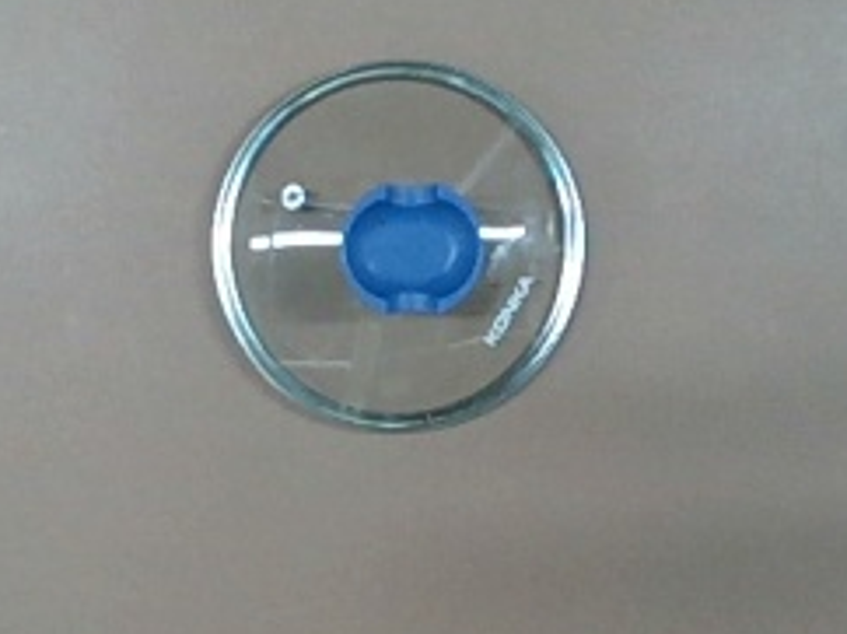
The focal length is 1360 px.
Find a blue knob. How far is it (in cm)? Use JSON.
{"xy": [411, 236], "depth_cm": 58.1}
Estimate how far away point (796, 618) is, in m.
0.661
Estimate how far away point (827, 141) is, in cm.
64.4
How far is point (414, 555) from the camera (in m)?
0.652
